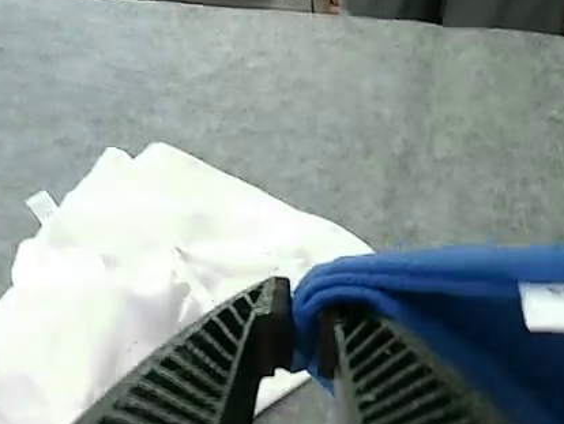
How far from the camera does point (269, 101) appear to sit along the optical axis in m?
0.44

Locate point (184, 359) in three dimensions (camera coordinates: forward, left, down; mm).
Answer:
(106, 16, 25)

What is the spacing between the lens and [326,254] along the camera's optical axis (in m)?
0.36

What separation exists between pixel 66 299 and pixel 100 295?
19 millimetres

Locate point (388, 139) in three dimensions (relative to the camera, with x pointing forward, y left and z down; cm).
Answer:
(40.1, -7.0, -4.7)

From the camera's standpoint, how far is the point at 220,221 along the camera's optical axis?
38.0 centimetres

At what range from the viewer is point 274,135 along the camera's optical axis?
1.376 ft

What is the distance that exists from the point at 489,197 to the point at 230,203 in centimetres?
15.7

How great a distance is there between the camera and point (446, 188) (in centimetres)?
37.2

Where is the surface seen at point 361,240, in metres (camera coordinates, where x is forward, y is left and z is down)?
(0.359, -0.046, 0.017)

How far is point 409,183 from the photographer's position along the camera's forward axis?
37.9 cm

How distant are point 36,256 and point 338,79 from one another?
9.00 inches

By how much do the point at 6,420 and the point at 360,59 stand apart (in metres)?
0.31

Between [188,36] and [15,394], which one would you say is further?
[188,36]

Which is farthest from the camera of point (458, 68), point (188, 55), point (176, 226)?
point (188, 55)

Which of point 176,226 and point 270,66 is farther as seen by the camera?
point 270,66

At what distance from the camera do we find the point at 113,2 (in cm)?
53.5

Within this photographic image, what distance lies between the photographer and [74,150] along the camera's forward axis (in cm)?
44.4

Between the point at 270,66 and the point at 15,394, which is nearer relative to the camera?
the point at 15,394

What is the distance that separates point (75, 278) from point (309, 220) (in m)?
0.13

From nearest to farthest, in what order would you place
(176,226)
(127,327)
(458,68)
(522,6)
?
(127,327), (176,226), (458,68), (522,6)

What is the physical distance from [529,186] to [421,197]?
0.06m

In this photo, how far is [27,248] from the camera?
1.216 feet
